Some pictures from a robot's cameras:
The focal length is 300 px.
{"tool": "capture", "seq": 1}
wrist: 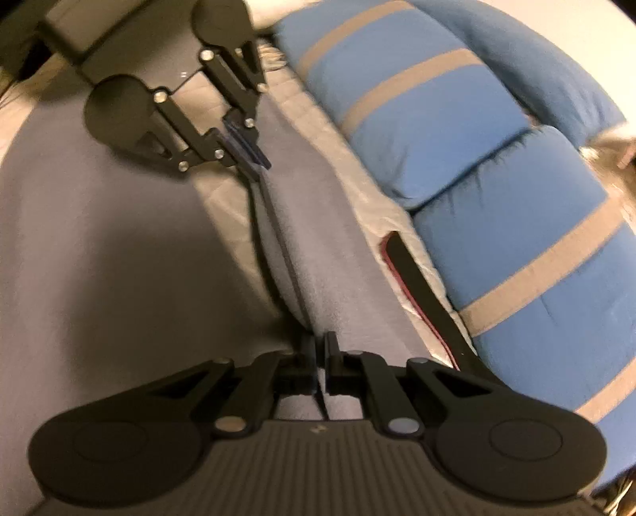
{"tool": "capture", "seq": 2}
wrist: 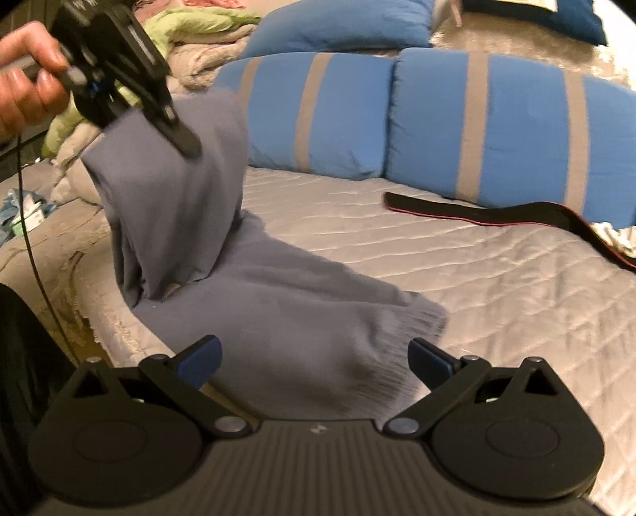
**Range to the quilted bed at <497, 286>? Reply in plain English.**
The quilted bed at <497, 286> has a depth from the camera of 33 centimetres.

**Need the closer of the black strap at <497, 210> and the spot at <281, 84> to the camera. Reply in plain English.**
From the camera's viewpoint, the closer of the black strap at <497, 210> and the spot at <281, 84> is the black strap at <497, 210>.

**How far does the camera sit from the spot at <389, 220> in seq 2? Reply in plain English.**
The distance between the lens and the spot at <389, 220> in seq 2 is 50 centimetres.

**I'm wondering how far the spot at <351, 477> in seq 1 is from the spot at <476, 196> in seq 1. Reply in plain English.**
The vector from the spot at <476, 196> in seq 1 to the spot at <351, 477> in seq 1 has a length of 43 centimetres.

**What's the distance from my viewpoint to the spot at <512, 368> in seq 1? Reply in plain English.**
Seen from the camera, the spot at <512, 368> in seq 1 lies at a depth of 32 centimetres.

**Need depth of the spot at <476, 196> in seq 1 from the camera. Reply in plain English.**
The camera is separated from the spot at <476, 196> in seq 1 by 38 centimetres.

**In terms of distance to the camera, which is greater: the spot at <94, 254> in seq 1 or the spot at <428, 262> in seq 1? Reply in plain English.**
Between the spot at <94, 254> in seq 1 and the spot at <428, 262> in seq 1, the greater distance from the camera belongs to the spot at <428, 262> in seq 1.

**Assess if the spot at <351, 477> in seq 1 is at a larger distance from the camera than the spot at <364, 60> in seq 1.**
No.

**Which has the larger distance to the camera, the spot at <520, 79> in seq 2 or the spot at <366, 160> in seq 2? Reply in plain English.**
Looking at the spot at <520, 79> in seq 2 and the spot at <366, 160> in seq 2, the one further back is the spot at <366, 160> in seq 2.

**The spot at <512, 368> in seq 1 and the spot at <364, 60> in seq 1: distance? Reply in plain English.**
The Euclidean distance from the spot at <512, 368> in seq 1 to the spot at <364, 60> in seq 1 measures 59 centimetres.

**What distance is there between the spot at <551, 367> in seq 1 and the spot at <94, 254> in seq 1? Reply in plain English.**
The distance from the spot at <551, 367> in seq 1 to the spot at <94, 254> in seq 1 is 49 centimetres.

